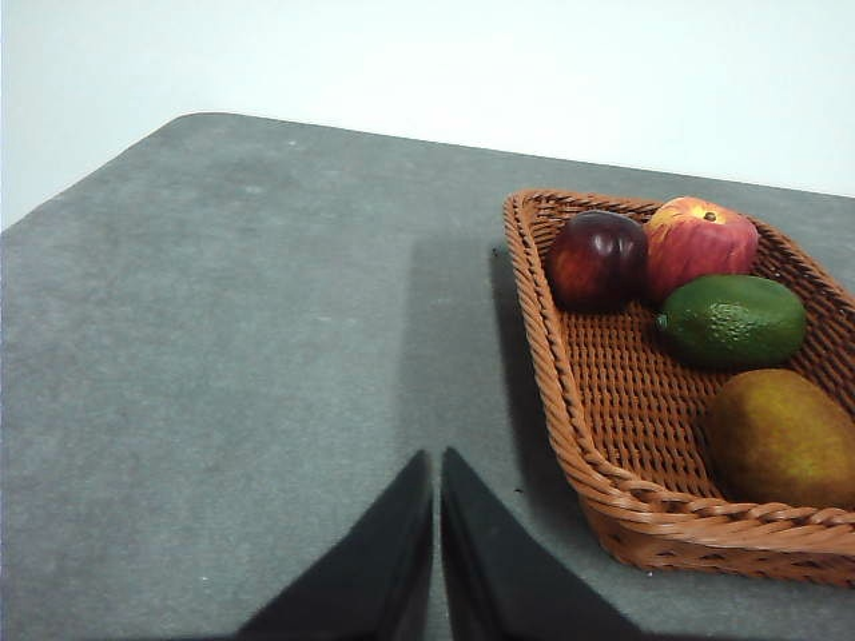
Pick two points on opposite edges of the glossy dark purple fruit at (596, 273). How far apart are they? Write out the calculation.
Actual size ≈ 6.3 cm
Opposite edges: (596, 211), (596, 311)
Size in the image = 311 − 211 = 100 px
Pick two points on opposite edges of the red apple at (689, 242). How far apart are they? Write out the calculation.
Actual size ≈ 6.6 cm
Opposite edges: (647, 257), (751, 222)
Size in the image = √((751 − 647)² + (257 − 222)²) = 110 px
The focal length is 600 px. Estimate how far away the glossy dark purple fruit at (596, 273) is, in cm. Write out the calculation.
Depth = focal length × actual size ÷ size in the image = 600 × 6.3 ÷ 100 = 37.8 cm
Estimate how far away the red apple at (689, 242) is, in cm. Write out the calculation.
Depth = focal length × actual size ÷ size in the image = 600 × 6.6 ÷ 110 = 36.0 cm
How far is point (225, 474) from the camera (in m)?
0.259
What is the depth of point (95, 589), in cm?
21.0
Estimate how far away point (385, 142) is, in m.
0.687
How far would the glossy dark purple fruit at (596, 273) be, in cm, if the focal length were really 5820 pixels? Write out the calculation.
Depth = focal length × actual size ÷ size in the image = 5820 × 6.3 ÷ 100 = 366.7 cm
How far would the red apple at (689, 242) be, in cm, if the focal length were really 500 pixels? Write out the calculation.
Depth = focal length × actual size ÷ size in the image = 500 × 6.6 ÷ 110 = 30.0 cm
